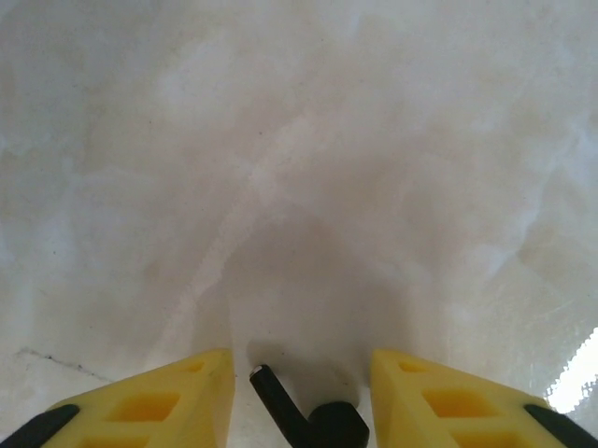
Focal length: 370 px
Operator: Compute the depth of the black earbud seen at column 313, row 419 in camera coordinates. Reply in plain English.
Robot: Close to 9.2 cm.
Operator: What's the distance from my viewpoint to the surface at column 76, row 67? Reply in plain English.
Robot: About 9.4 cm.
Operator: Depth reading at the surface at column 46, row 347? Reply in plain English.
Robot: About 10.2 cm from the camera.
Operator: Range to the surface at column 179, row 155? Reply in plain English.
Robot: Somewhere near 9.4 cm.
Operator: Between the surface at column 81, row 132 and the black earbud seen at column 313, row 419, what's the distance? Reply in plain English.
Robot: Around 9.5 cm.
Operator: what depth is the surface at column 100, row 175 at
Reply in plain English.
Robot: About 9.6 cm from the camera.
